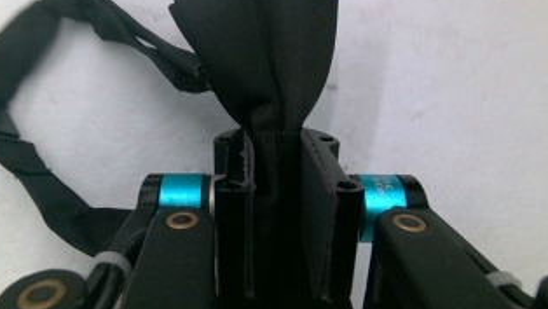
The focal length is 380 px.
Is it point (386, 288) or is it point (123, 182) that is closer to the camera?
point (386, 288)

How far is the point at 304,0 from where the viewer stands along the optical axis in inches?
3.46

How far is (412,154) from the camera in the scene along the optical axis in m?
0.130

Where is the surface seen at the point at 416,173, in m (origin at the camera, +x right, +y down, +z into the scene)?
(0.046, 0.006, 0.128)

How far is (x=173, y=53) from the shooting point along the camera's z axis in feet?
0.349

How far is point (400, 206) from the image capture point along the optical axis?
77 mm

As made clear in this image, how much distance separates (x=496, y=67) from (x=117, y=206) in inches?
5.35

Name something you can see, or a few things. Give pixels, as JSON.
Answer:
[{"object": "black bow tie", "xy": [259, 46]}]

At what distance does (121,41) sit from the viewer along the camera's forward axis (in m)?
0.128

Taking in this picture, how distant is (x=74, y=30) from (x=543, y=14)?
16.6 cm

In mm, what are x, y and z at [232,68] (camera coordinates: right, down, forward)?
(-9, -19, 82)

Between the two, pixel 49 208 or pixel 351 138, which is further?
pixel 351 138

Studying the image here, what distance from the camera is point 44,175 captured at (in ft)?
0.404

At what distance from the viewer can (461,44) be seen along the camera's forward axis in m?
0.135

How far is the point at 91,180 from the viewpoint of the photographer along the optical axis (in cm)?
12.6

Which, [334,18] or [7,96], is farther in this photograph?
[7,96]

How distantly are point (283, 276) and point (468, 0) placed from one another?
11.6 cm

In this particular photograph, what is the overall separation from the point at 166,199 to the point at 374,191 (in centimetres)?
4.3
